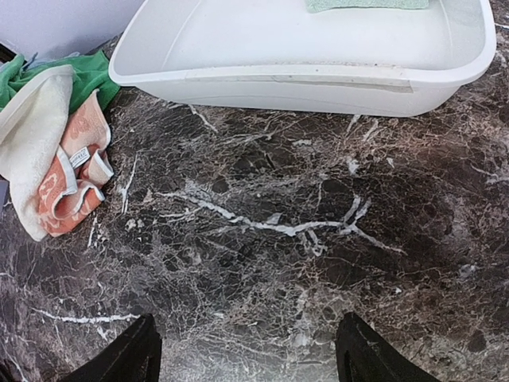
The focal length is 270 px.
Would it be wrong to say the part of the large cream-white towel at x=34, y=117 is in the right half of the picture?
Yes.
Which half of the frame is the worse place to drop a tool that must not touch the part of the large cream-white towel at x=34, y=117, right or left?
Left.
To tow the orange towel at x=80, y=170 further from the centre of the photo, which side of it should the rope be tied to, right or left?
Left.
